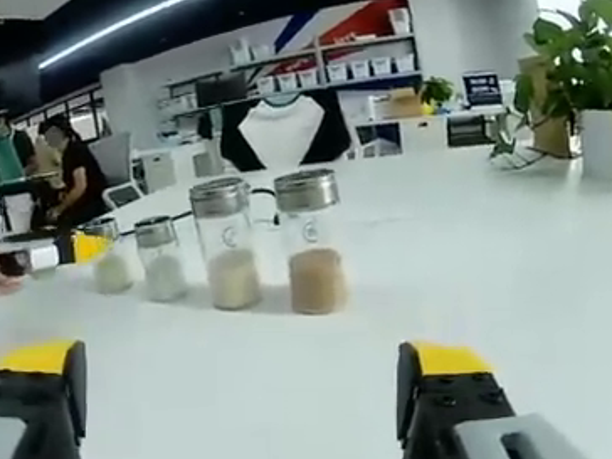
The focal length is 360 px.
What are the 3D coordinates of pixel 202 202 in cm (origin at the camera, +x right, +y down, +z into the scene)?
(-9.2, -2.4, 30.7)

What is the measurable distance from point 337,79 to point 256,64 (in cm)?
128.4

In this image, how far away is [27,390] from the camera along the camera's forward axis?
66 millimetres

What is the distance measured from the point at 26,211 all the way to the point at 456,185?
2.227 metres

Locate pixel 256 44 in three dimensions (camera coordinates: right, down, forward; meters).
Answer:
(-0.690, -2.843, 4.896)

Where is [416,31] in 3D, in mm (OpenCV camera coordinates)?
(1646, -2647, 4199)

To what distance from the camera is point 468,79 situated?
2719mm

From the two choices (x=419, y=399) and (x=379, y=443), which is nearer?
(x=419, y=399)

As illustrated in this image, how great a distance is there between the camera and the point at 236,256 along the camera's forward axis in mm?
324

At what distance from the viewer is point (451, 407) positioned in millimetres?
78

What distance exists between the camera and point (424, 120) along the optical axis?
257.4 centimetres

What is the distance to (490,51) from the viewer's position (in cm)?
402.7

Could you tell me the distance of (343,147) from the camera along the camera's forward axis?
118.0 centimetres

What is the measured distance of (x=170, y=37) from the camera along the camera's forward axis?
4.749m

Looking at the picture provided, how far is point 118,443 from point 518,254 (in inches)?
16.00

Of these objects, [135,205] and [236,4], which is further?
[236,4]

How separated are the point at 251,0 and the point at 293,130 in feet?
14.113

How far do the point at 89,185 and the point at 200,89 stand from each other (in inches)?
85.44

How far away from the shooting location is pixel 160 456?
170mm

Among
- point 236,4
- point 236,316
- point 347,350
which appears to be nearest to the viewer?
point 347,350

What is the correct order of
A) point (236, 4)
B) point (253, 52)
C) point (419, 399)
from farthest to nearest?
1. point (253, 52)
2. point (236, 4)
3. point (419, 399)

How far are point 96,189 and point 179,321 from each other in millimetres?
1987

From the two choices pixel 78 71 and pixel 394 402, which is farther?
pixel 78 71
